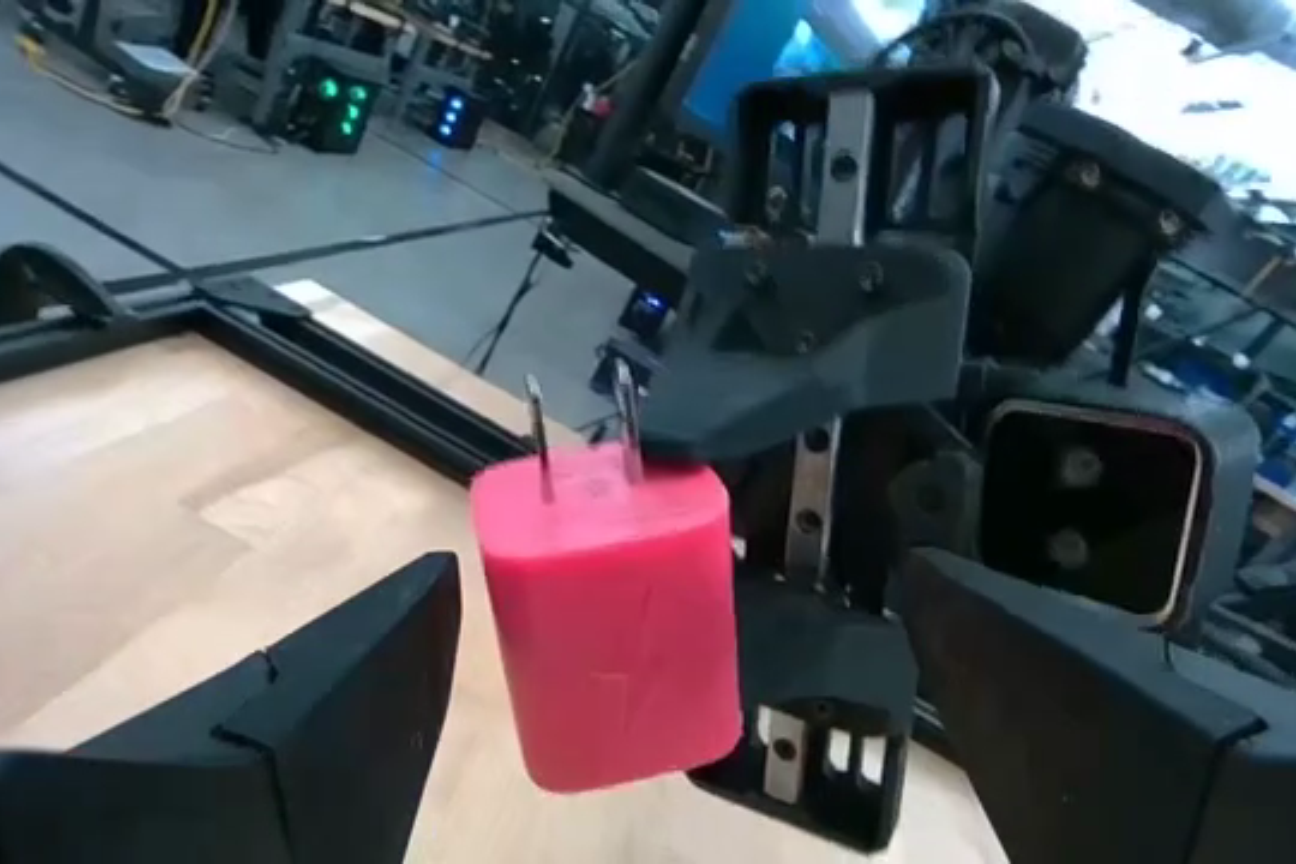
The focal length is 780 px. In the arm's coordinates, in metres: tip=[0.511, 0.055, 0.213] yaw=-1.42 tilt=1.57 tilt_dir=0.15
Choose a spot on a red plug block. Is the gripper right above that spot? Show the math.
Red plug block: pixel (606, 610)
Spot straight below the gripper: (678, 575)
Offset right in the image ≈ -0.009 m
Offset up in the image ≈ -0.011 m
Image right, in the arm's axes = (cos(yaw), sin(yaw)) = (cos(-1.42), sin(-1.42)) = (0.150, -0.989)
Image up, in the arm's axes = (-sin(yaw), cos(yaw)) = (0.989, 0.150)
Move = offset right * image right + offset up * image up = -0.009 * (0.150, -0.989) + (-0.011) * (0.989, 0.150) = (-0.012, 0.007) m
New position = tip + move = (0.511, 0.055) + (-0.012, 0.007) = (0.499, 0.062) m
Length of the move = sqrt((-0.012)^2 + 0.007^2) = 0.014 m
Lined up (within 0.02 m)? 0.014 < 0.02, so yes
